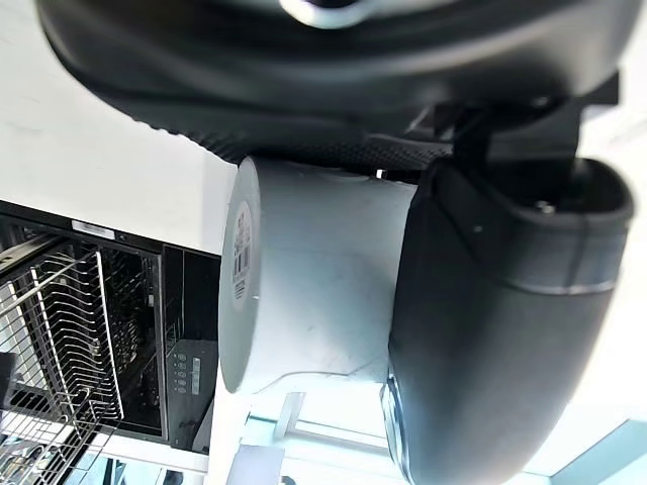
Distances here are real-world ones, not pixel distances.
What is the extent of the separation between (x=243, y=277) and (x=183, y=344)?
0.568 metres

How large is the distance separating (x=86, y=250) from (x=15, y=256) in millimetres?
83

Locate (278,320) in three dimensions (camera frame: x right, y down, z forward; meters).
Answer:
(-0.014, 0.014, 0.068)

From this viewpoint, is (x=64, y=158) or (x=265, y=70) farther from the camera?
(x=64, y=158)

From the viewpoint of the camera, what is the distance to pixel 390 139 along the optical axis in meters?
0.065

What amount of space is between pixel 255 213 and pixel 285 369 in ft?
0.122

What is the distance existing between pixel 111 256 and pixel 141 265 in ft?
0.148

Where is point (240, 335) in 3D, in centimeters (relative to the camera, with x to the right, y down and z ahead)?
(-2.5, 2.0, 7.7)

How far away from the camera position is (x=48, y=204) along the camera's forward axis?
0.428 m

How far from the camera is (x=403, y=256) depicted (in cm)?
6.5

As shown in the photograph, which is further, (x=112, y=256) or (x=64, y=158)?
(x=112, y=256)

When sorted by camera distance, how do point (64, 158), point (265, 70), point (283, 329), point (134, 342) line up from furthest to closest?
point (134, 342) → point (64, 158) → point (283, 329) → point (265, 70)

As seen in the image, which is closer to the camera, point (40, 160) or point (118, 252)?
point (40, 160)

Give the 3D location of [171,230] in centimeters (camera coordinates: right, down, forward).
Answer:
(-24.2, -3.9, 43.5)

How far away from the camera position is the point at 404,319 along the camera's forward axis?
0.064m

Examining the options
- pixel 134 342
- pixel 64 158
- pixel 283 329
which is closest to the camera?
pixel 283 329

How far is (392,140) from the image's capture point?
0.065 metres

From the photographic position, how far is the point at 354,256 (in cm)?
7.2

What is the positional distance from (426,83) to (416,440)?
0.066m

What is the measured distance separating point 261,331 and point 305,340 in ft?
0.033

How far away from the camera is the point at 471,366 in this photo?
5.1 centimetres

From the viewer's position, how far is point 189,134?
0.064m

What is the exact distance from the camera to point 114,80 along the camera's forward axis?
0.047 meters
